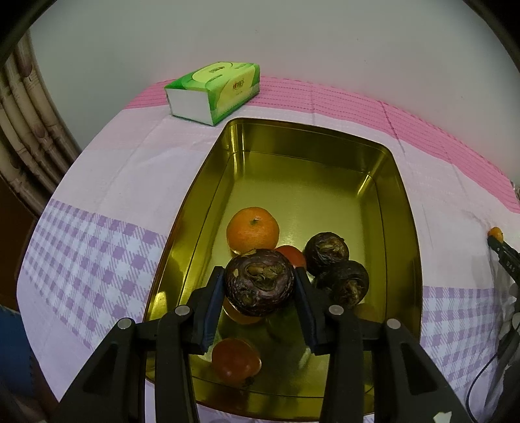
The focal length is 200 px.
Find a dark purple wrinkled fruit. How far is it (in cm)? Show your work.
Pixel: (259, 278)
Endpoints: (225, 283), (293, 283)
Apparent span = 293 - 225 = 68 px
True span ≈ 3.7 cm
Depth = focal length · true span / apparent span = 200 · 3.7 / 68 = 10.9 cm
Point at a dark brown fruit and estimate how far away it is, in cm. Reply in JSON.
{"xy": [345, 281], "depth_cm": 12.0}
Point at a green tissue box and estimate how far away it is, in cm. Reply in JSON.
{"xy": [206, 94], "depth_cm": 21.9}
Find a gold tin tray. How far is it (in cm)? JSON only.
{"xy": [320, 179], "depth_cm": 20.6}
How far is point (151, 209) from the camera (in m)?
0.188
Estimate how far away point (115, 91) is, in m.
0.415
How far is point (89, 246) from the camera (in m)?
0.165
